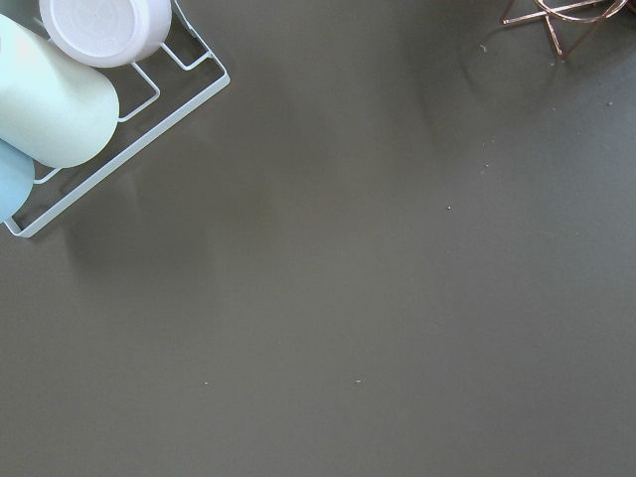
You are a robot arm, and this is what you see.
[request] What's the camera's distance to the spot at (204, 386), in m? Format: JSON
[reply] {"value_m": 0.380}
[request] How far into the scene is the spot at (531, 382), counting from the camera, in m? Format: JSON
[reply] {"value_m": 0.366}
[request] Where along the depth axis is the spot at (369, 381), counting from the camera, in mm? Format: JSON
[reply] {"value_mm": 373}
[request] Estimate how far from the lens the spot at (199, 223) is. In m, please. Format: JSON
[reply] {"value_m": 0.398}
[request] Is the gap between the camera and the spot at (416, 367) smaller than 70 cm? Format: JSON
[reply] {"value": true}
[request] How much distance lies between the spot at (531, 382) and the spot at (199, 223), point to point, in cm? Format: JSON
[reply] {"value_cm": 30.1}
